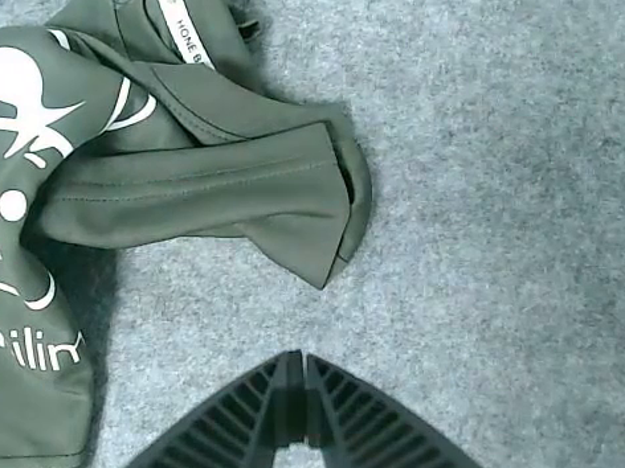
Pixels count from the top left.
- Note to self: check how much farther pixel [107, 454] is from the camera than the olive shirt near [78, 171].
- 1.7 inches
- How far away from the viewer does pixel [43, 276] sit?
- 9.3 inches
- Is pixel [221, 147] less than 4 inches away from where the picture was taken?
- No
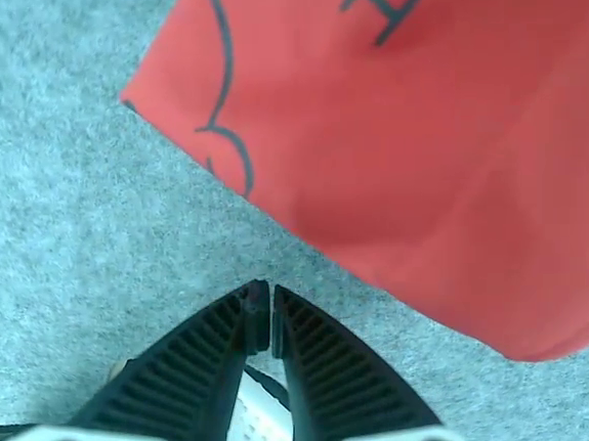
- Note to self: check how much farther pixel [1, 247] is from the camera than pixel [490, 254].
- 4.4 inches
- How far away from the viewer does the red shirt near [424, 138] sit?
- 4.7 inches
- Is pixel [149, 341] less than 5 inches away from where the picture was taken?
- No
